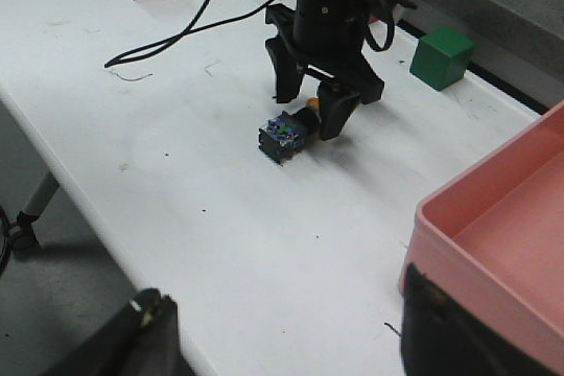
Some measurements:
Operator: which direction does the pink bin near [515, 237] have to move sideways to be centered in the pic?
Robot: left
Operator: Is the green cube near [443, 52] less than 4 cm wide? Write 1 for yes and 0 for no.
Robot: 0
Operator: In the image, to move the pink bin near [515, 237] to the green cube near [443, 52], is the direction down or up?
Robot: up
